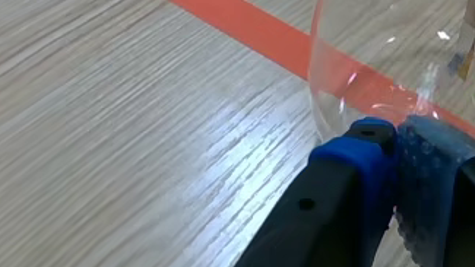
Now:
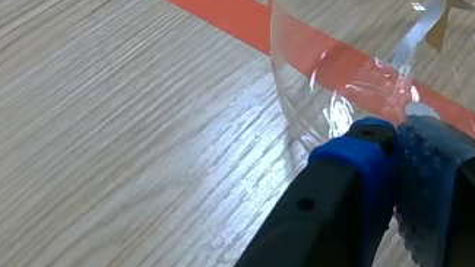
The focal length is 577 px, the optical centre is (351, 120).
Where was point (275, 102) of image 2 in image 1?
[305, 120]
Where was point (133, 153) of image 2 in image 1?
[171, 164]
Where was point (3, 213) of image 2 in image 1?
[49, 217]
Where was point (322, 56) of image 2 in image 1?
[351, 78]
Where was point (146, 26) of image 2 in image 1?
[181, 43]
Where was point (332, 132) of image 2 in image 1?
hidden
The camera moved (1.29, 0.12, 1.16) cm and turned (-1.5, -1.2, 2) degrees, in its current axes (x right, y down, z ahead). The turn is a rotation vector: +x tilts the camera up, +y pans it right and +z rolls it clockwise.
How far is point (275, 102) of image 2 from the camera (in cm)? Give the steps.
In image 1: (305, 120)
Lens distortion: small
Corrected for the turn = (305, 120) rotated by (1.5, 1.2, -2) degrees = (317, 106)
Parallax in x = 317 − 275 = 42 px
Pixels from centre = 317 − 351 = -34 px
Depth = (focal length × move right − pixels from centre × move ahead) ÷ parallax = (577 × 1.29 − (-34) × 1.16) ÷ 42 = (744.33 − (-39.44)) ÷ 42 = 783.77 ÷ 42 = 18.7 cm
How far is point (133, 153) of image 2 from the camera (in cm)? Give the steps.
In image 1: (171, 164)
Lens distortion: small
Corrected for the turn = (171, 164) rotated by (1.5, 1.2, -2) degrees = (186, 155)
Parallax in x = 186 − 133 = 53 px
Pixels from centre = 186 − 351 = -165 px
Depth = (focal length × move right − pixels from centre × move ahead) ÷ parallax = (577 × 1.29 − (-165) × 1.16) ÷ 53 = (744.33 − (-191.4)) ÷ 53 = 935.73 ÷ 53 = 17.7 cm
